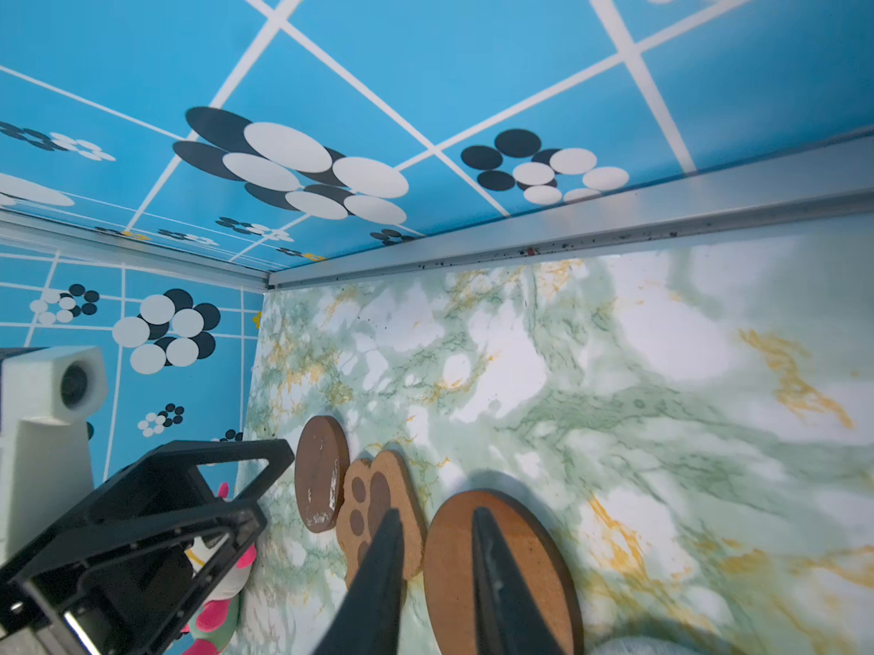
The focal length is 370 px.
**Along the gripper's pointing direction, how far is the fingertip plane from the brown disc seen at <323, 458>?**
21.2cm

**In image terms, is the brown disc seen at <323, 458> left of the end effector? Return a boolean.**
true

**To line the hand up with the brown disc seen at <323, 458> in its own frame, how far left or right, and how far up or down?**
left by 10.6cm; down by 19.6cm

